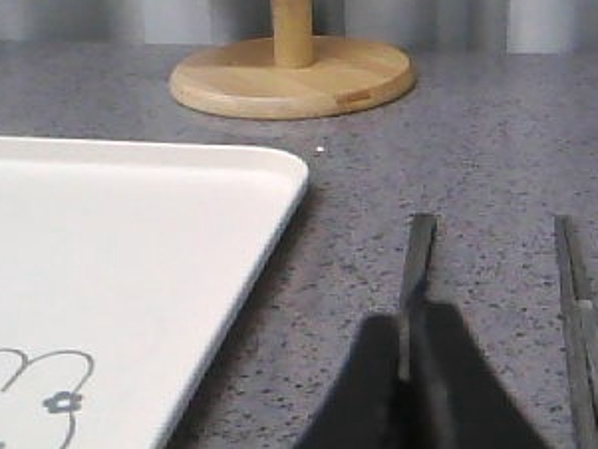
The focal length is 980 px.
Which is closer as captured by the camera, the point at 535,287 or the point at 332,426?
the point at 332,426

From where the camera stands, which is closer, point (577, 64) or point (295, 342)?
point (295, 342)

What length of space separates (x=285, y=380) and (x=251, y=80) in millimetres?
287

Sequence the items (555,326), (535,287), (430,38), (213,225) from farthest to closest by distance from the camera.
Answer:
1. (430,38)
2. (213,225)
3. (535,287)
4. (555,326)

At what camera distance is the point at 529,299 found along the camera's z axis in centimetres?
35.1

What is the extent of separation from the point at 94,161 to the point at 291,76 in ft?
0.467

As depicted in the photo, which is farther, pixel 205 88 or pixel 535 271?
pixel 205 88

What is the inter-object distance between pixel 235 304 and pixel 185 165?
14.8 cm

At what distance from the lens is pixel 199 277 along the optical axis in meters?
0.377

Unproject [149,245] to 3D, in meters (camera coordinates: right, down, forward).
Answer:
(-0.059, 0.008, 0.404)

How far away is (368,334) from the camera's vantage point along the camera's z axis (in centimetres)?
10.7

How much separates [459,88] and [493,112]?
0.048 metres

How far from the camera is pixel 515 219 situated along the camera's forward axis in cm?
41.1

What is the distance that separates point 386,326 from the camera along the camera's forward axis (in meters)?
0.109

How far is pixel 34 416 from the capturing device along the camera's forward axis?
0.305 m

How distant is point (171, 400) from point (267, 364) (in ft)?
0.149

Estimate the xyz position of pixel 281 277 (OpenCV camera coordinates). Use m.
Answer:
(-0.007, 0.020, 0.377)

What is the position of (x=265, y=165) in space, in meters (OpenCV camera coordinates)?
(-0.016, -0.027, 0.459)

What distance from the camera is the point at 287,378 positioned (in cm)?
31.6

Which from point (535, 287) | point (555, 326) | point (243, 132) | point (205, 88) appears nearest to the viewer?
point (555, 326)

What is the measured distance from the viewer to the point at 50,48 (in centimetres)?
68.9

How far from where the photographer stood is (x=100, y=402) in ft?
1.013

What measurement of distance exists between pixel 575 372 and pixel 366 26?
1.327ft
